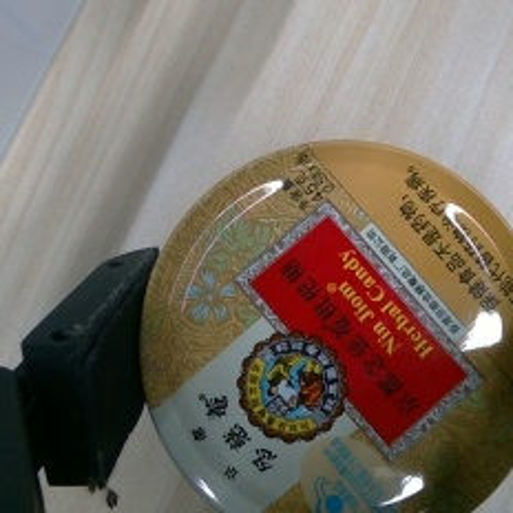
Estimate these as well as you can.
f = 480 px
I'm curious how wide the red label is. 1.3 cm
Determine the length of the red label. 3.4 cm
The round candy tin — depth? 7.5 cm
